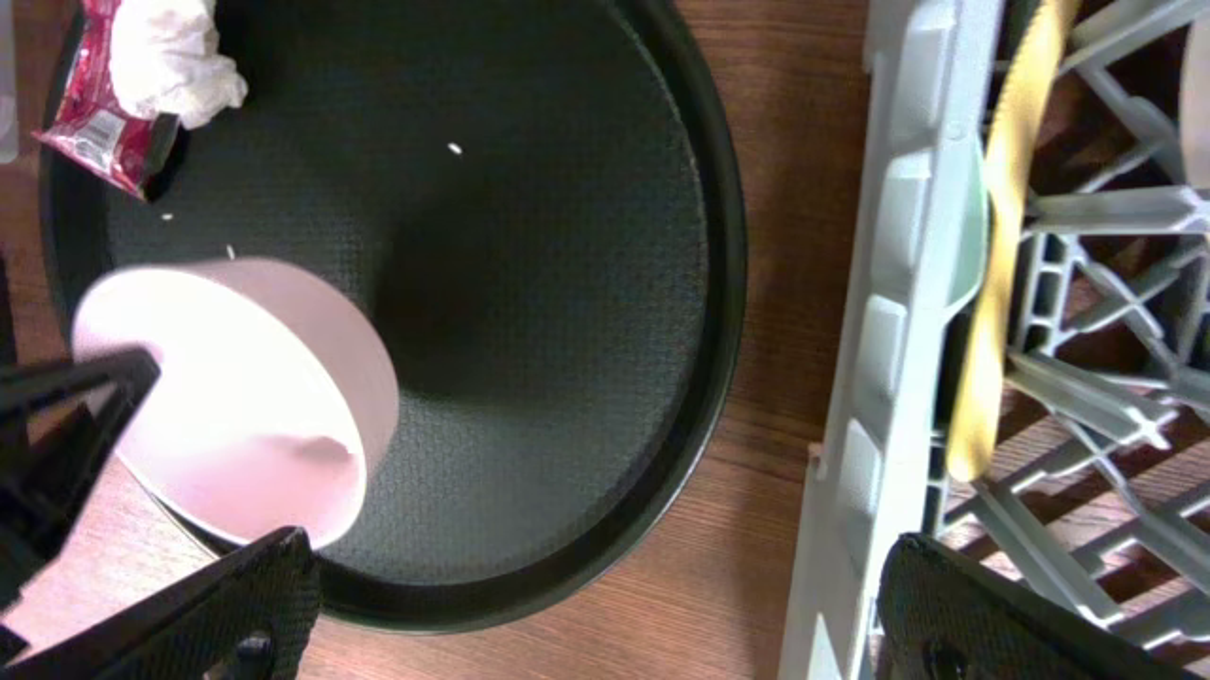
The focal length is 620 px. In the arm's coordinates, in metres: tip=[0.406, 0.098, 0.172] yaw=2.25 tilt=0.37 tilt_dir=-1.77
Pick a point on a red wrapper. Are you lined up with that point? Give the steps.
Red wrapper: at (120, 144)
Spot straight below the gripper: (699, 365)
Offset right in the image ~ -0.284 m
Offset up in the image ~ 0.099 m
Image right, in the arm's axes = (cos(yaw), sin(yaw)) = (cos(2.25), sin(2.25)) = (-0.628, 0.778)
Image up, in the arm's axes = (-sin(yaw), cos(yaw)) = (-0.778, -0.628)
Move = offset right * image right + offset up * image up = -0.284 * (-0.628, 0.778) + 0.099 * (-0.778, -0.628) = (0.101, -0.283) m
Target = tip + move = (0.406, 0.098) + (0.101, -0.283) = (0.507, -0.185) m
Length of the move = sqrt(0.101**2 + (-0.283)**2) = 0.300 m
Lined up (within 0.02 m)? 0.300 >= 0.02, so no
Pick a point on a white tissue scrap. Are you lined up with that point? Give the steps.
White tissue scrap: at (174, 76)
Spot straight below the gripper: (699, 365)
Offset right in the image ~ -0.234 m
Offset up in the image ~ 0.124 m
Image right, in the arm's axes = (cos(yaw), sin(yaw)) = (cos(2.25), sin(2.25)) = (-0.628, 0.778)
Image up, in the arm's axes = (-sin(yaw), cos(yaw)) = (-0.778, -0.628)
Move = offset right * image right + offset up * image up = -0.234 * (-0.628, 0.778) + 0.124 * (-0.778, -0.628) = (0.050, -0.260) m
Target = tip + move = (0.406, 0.098) + (0.050, -0.260) = (0.456, -0.162) m
Length of the move = sqrt(0.050**2 + (-0.260)**2) = 0.265 m
Lined up (within 0.02 m)? 0.265 >= 0.02, so no
